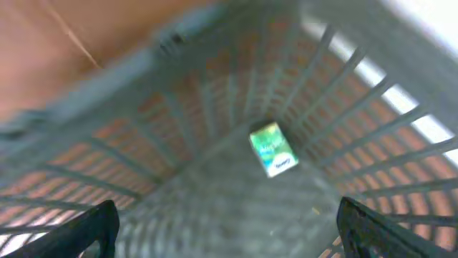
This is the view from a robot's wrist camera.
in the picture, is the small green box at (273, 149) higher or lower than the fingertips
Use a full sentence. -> In the picture, the small green box at (273, 149) appears higher than the fingertips.
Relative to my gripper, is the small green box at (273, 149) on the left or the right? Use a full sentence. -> To grasp the small green box, the jaws have to slide right.
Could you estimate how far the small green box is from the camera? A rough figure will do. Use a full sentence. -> Relative to the camera, the small green box sits at a depth of 37 cm.
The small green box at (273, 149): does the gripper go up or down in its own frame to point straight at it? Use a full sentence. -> In the gripper's own frame, pointing straight at the small green box at (273, 149) requires the gripper to move down.
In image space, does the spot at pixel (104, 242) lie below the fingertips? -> Yes.
